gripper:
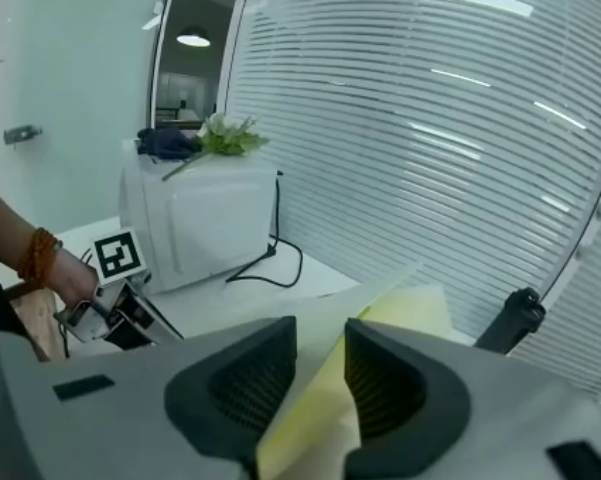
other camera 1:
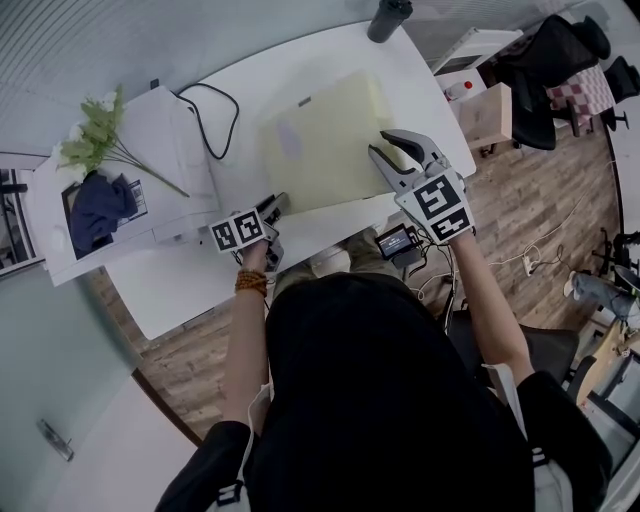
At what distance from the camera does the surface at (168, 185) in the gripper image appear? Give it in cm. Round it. 32
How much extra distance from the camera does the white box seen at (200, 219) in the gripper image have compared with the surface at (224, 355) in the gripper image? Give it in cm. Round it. 32
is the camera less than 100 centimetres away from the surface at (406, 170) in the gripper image Yes.
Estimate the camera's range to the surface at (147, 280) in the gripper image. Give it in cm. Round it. 30
